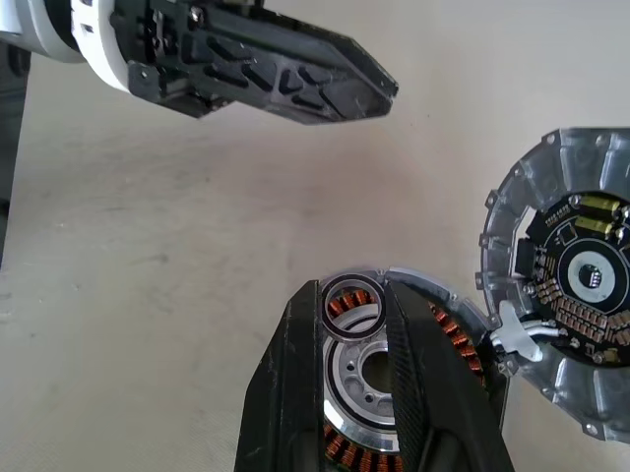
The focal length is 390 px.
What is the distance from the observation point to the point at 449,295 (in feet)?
0.544

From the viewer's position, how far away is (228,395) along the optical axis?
17.1 centimetres

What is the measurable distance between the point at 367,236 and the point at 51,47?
6.95 inches

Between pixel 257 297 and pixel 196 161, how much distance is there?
126mm

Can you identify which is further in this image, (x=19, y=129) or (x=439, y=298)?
(x=19, y=129)

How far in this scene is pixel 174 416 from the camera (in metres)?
0.166

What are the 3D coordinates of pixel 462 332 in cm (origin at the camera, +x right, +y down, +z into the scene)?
(6.2, 4.1, 16.2)

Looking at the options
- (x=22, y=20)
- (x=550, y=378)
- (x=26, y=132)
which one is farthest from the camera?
(x=26, y=132)

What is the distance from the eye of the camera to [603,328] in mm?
114

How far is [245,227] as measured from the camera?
0.773ft

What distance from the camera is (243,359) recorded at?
0.182m

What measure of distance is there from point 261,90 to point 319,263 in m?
0.099

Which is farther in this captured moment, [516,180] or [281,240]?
[281,240]

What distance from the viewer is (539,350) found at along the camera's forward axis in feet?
0.434

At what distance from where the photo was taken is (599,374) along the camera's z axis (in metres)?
0.113

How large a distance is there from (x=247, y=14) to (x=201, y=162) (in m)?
0.159

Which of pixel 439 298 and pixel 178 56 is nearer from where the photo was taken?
pixel 178 56

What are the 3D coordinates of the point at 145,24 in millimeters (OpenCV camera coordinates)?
(-60, -76, 138)

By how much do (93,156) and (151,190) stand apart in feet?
0.218

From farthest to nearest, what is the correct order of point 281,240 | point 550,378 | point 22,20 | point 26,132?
point 26,132 → point 281,240 → point 22,20 → point 550,378

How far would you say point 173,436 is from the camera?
6.32 inches

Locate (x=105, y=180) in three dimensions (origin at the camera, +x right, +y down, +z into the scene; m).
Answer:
(-0.144, -0.039, 0.269)

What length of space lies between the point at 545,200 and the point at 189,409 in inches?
6.37
